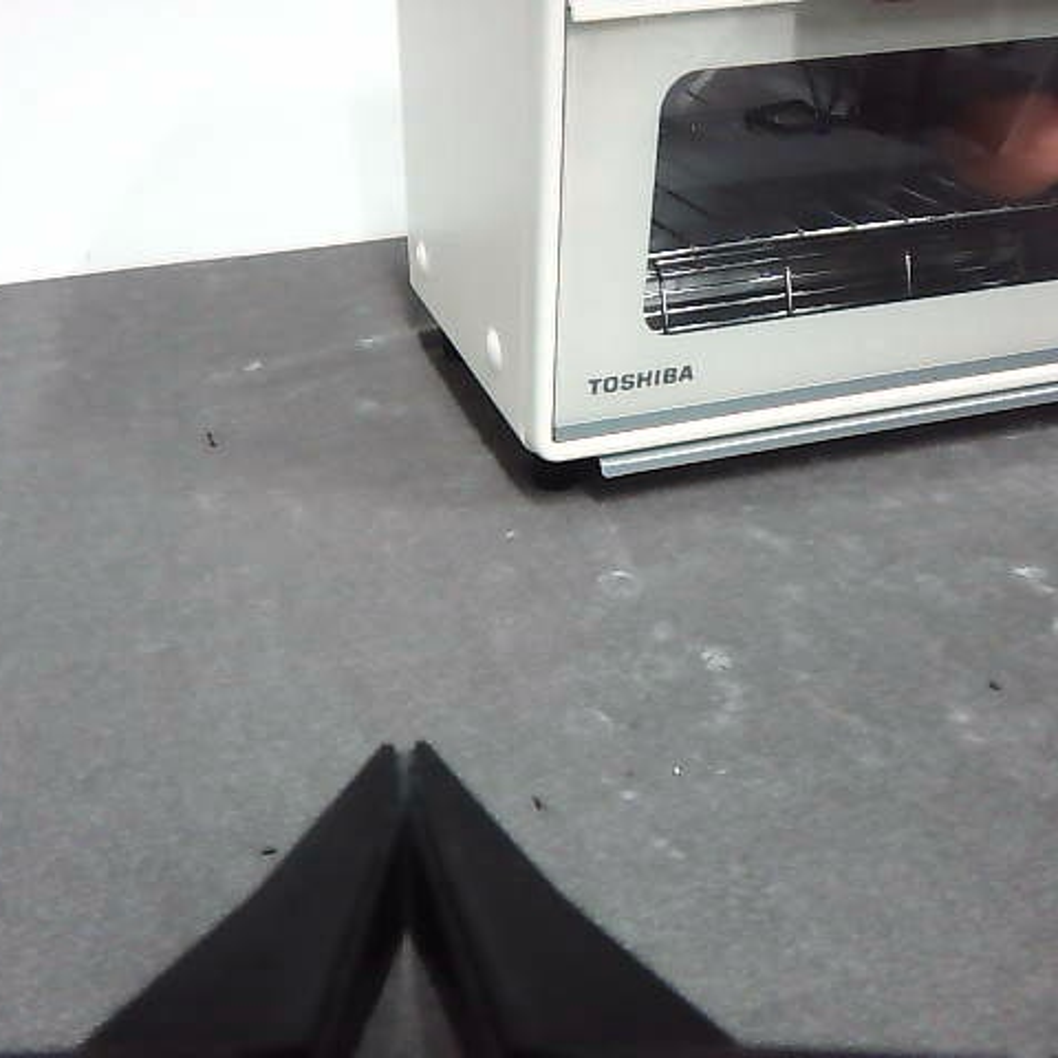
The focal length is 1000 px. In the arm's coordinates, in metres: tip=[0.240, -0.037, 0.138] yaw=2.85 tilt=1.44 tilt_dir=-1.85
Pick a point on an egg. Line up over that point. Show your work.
Egg: at (1021, 144)
Spot straight below the gripper: below the image
Gap right in the image ≈ 0.219 m
Gap up in the image ≈ 0.286 m
Image right, in the arm's axes = (cos(yaw), sin(yaw)) = (cos(2.85), sin(2.85)) = (-0.958, 0.287)
Image up, in the arm's axes = (-sin(yaw), cos(yaw)) = (-0.287, -0.958)
Move = gap right × image right + gap up × image up = 0.219 × (-0.958, 0.287) + 0.286 × (-0.287, -0.958) = (-0.292, -0.211) m
Goal = tip + move = (0.240, -0.037) + (-0.292, -0.211) = (-0.052, -0.248) m
Distance to move = √((-0.292)² + (-0.211)²) = 0.360 m
Lined up before moving (within 0.02 m)? 0.360 ≥ 0.02, so no
